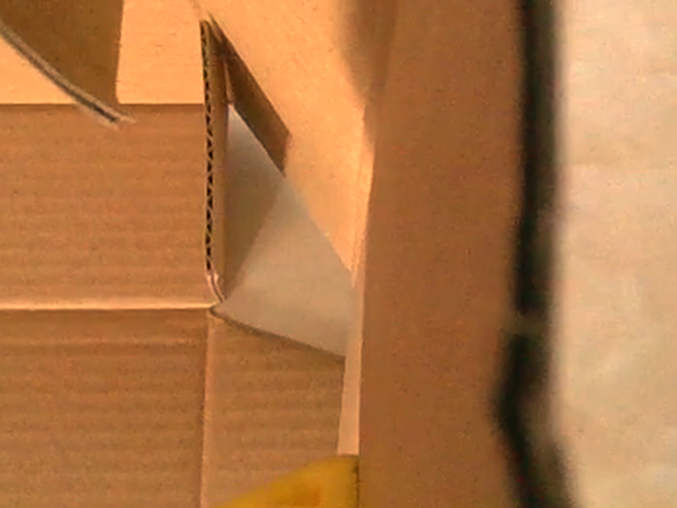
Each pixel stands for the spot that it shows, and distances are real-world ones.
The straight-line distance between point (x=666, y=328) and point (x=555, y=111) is 5.4 cm.
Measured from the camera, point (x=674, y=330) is 15.6 cm away.
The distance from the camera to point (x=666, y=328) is 15.6 cm.
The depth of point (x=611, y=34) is 17.5 cm.
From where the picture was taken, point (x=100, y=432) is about 17.6 cm away.
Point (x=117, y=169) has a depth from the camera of 18.9 cm.
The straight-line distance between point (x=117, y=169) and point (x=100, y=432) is 6.2 cm.
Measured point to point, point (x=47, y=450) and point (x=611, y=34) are 16.0 cm apart.
